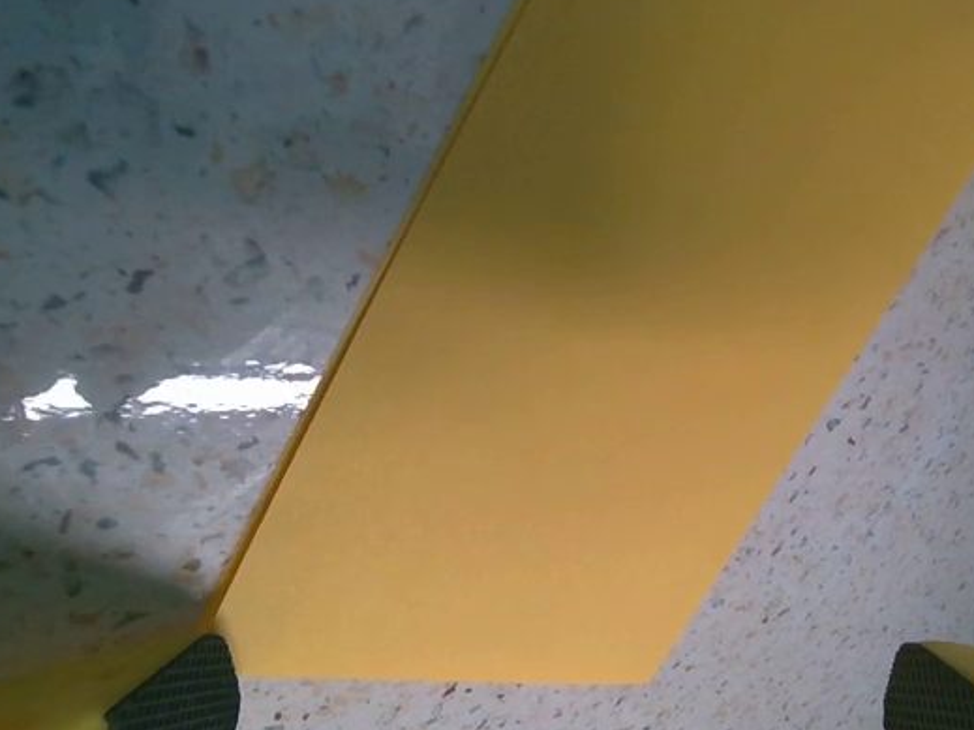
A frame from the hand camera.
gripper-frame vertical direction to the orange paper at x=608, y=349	up
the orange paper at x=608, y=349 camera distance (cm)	10.7
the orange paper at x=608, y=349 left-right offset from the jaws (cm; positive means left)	-0.7
